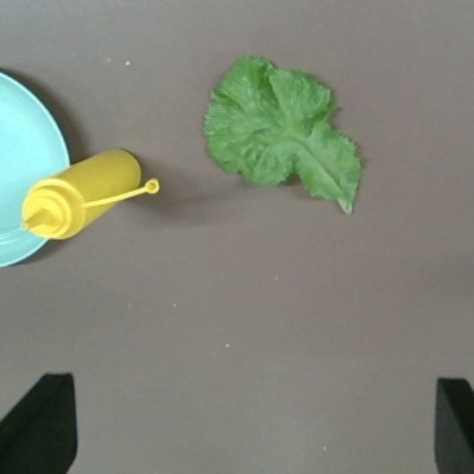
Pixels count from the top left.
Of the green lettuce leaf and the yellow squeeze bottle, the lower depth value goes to the yellow squeeze bottle.
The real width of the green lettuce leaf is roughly 0.141m.
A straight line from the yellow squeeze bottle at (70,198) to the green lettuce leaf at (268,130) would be 0.191m long.
